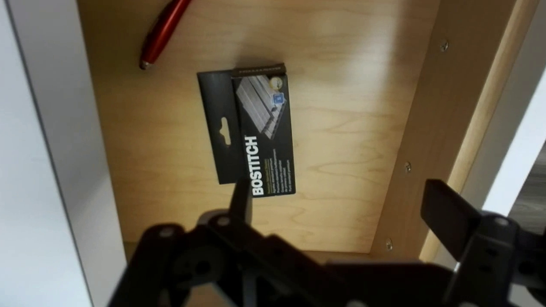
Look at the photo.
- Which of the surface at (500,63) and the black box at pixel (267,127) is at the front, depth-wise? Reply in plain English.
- Depth-wise, of the surface at (500,63) and the black box at pixel (267,127), the nearer is the surface at (500,63).
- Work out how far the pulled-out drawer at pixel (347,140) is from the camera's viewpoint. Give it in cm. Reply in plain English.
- Looking through the camera, the pulled-out drawer at pixel (347,140) is about 29.3 cm away.
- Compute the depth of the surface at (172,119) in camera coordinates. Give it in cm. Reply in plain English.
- The picture puts the surface at (172,119) at a depth of 28.2 cm.
